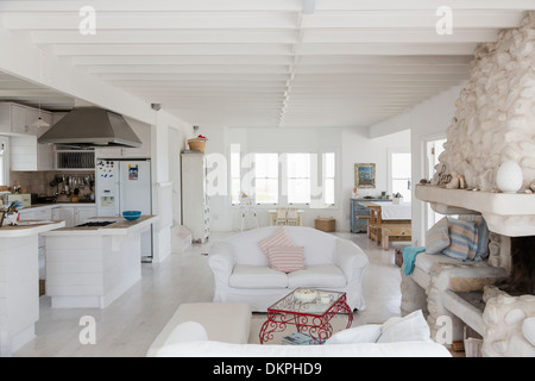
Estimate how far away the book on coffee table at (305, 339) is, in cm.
322.1
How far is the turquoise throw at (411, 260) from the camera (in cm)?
485.9
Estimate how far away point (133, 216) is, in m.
5.797
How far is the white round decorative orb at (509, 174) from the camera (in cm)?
297.5
